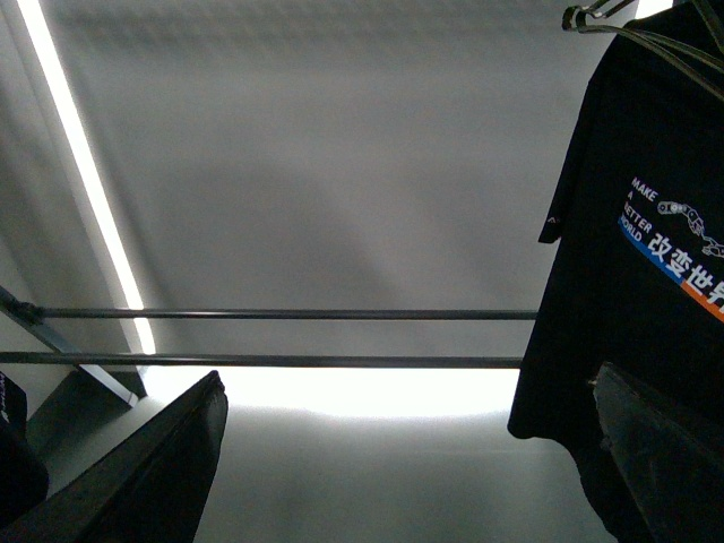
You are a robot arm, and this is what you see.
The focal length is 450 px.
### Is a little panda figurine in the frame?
No.

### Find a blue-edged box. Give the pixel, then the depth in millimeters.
No blue-edged box in this image.

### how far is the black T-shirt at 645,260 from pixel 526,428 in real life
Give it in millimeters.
423

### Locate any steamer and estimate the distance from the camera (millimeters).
No steamer in this image.

